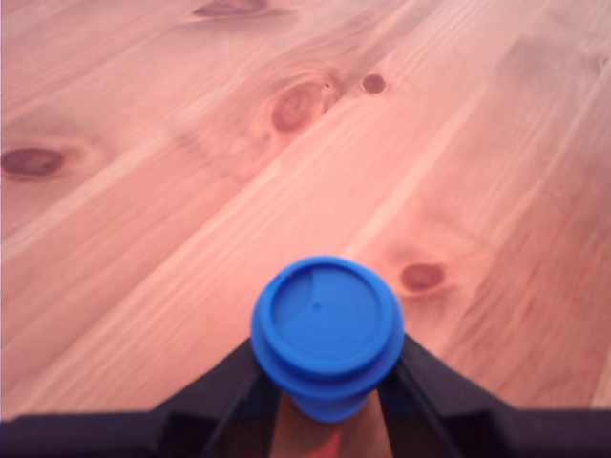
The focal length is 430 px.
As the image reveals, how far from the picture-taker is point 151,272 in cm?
14.7

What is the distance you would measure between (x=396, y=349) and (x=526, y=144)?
0.144 meters

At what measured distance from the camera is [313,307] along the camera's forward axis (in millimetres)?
97

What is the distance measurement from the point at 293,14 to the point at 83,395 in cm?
20.3

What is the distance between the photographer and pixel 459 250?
16.3 centimetres

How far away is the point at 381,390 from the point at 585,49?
0.773 ft

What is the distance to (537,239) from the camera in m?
0.169

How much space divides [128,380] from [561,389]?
0.136 metres

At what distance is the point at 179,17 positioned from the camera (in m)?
0.220

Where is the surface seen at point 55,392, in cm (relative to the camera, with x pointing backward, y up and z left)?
(-12.5, -4.6, 7.3)

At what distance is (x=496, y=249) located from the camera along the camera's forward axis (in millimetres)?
165

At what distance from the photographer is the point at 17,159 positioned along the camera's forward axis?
0.166m

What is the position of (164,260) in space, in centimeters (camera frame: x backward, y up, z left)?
(-15.0, -1.0, 5.0)

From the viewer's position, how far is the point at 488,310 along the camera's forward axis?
15.2cm

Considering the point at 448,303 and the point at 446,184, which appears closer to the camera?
the point at 448,303

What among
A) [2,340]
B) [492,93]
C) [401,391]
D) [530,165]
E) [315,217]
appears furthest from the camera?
[492,93]

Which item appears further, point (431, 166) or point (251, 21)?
point (251, 21)

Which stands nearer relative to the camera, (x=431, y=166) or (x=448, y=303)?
(x=448, y=303)

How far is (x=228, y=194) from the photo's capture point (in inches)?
6.58

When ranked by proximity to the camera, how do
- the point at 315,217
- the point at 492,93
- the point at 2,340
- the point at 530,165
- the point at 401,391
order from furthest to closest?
the point at 492,93, the point at 530,165, the point at 315,217, the point at 2,340, the point at 401,391

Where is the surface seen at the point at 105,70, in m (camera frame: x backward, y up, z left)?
(-0.195, 0.073, 0.091)

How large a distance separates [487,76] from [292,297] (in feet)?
0.587
